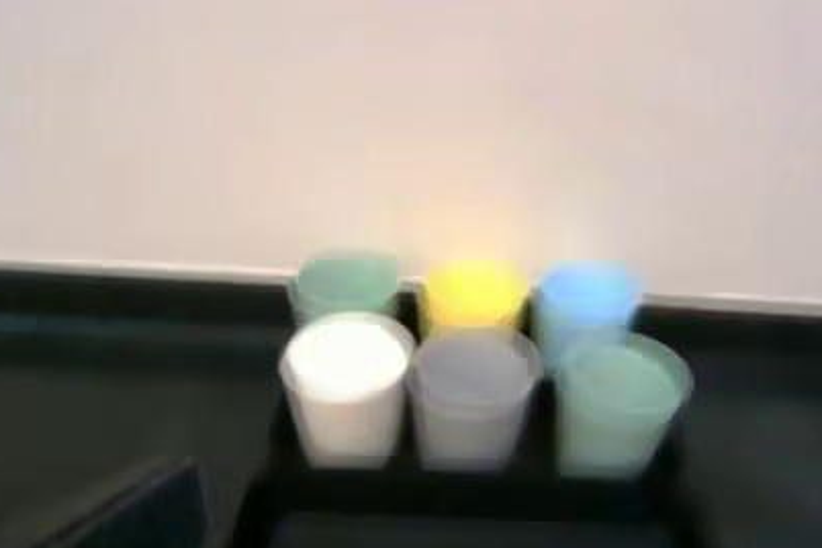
The true width of the white cup @ (346, 354) is 7.4 cm.
The depth of the white cup @ (346, 354) is 43.1 cm.
The camera is separated from the yellow cup @ (475, 293) by 51.2 cm.
